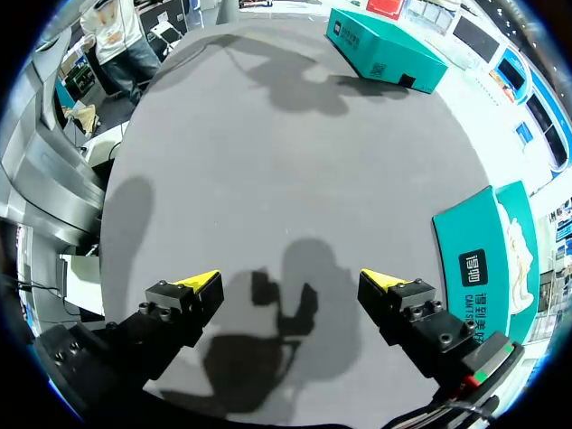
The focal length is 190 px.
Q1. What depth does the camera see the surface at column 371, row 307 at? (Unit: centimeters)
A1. About 9.5 cm from the camera.

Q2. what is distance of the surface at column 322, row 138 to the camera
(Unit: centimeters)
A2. Estimated at 31.1 cm.

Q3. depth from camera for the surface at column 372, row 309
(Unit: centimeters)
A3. Somewhere near 9.3 cm.

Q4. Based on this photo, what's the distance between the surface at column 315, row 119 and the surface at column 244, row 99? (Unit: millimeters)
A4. My estimate is 153 mm.

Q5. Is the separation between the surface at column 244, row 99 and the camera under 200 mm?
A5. no

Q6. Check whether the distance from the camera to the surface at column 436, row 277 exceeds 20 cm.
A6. yes

